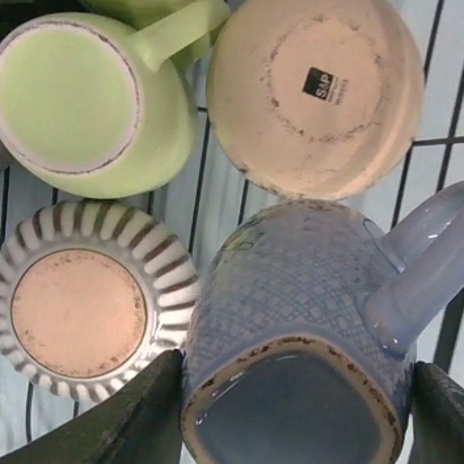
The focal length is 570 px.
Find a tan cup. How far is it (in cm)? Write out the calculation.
Pixel: (317, 67)
Opposite edges: (207, 94), (422, 94)
Span in the image = 422 - 207 = 215 px
Real span ≈ 9.4 cm
Distance from the camera = focal length * real span / span in the image = 570 * 9.4 / 215 = 24.9 cm
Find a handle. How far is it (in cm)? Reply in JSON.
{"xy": [441, 241], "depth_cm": 13.4}
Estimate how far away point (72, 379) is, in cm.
26.0
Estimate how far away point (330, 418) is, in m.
0.12
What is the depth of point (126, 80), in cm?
21.1
